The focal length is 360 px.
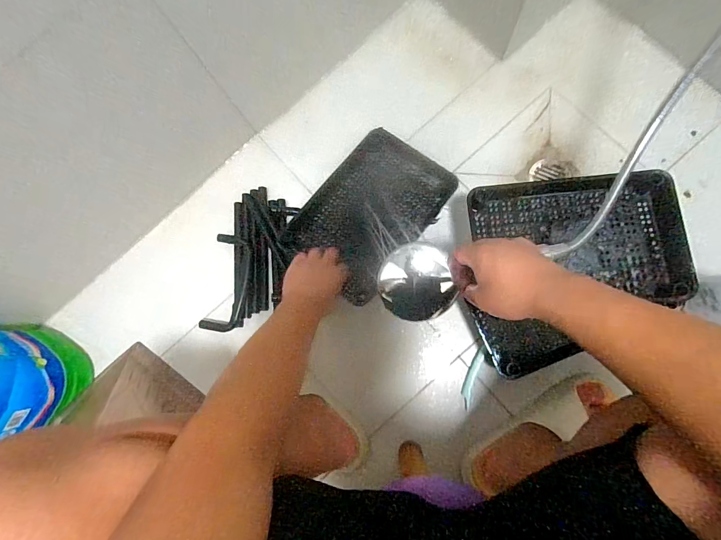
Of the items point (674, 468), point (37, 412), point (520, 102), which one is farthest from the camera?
point (520, 102)

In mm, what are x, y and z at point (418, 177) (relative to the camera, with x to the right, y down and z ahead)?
(121, -190, 740)

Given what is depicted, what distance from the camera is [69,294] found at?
2.529ft

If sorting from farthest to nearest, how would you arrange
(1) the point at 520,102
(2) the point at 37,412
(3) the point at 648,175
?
(1) the point at 520,102 > (2) the point at 37,412 > (3) the point at 648,175

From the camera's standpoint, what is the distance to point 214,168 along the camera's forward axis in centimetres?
77.0

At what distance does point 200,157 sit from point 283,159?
6.56 inches

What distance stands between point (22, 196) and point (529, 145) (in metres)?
0.934

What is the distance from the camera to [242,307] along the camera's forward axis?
0.730 m

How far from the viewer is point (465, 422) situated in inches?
26.59

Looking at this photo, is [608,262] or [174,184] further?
[174,184]

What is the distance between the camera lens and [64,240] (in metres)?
0.701

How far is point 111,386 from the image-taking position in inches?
28.70

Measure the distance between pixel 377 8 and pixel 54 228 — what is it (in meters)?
0.775

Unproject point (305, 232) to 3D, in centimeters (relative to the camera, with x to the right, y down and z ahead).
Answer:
(-10.7, -7.2, 70.4)

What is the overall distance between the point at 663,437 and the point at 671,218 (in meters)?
0.433

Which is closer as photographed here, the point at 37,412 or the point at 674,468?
the point at 674,468

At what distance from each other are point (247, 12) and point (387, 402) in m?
0.763

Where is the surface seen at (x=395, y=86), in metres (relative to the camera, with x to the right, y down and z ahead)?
(0.078, -0.413, 0.808)

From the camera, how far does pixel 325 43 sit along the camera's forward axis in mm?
744

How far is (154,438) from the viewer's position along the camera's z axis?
1.050 feet

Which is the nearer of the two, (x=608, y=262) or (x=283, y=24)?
(x=608, y=262)

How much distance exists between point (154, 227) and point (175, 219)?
0.047 meters

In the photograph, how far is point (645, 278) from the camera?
0.595 m
